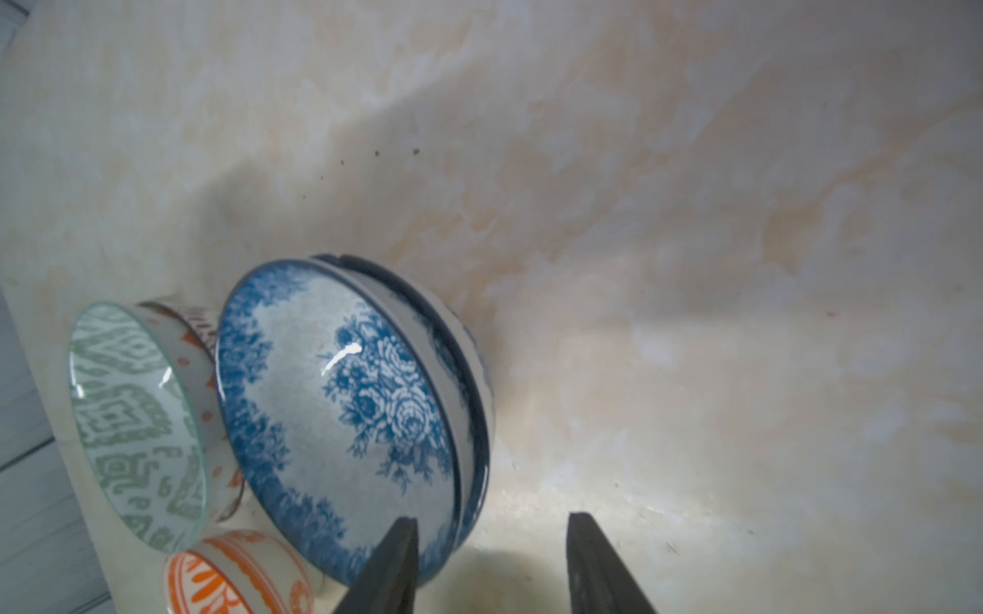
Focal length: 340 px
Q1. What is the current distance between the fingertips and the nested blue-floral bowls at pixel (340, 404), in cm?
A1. 10.3 cm

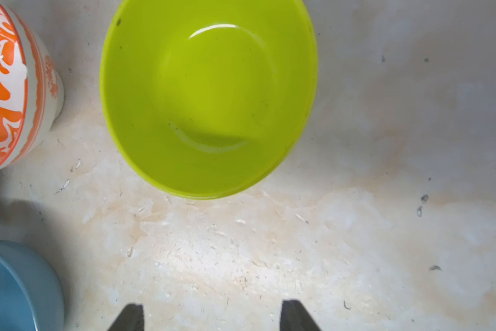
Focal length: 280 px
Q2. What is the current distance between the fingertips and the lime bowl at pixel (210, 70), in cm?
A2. 12.0 cm

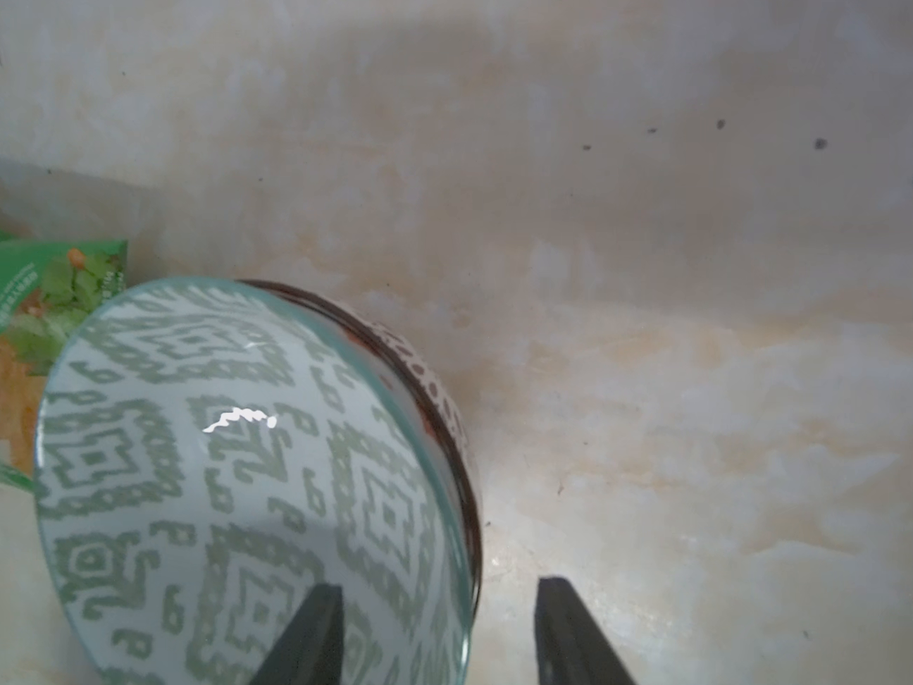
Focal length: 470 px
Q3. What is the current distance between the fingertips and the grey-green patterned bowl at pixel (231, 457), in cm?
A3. 7.0 cm

